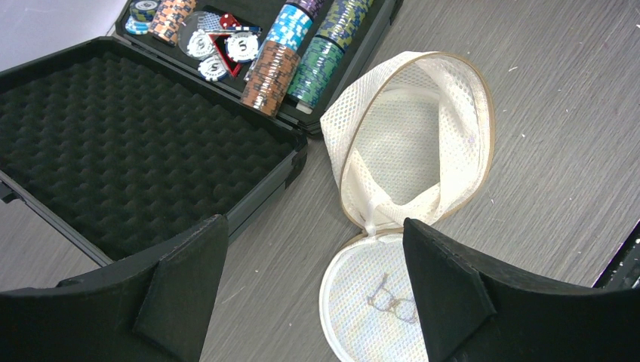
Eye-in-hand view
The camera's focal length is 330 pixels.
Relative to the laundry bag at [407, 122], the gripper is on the left.
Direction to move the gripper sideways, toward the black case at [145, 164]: left.
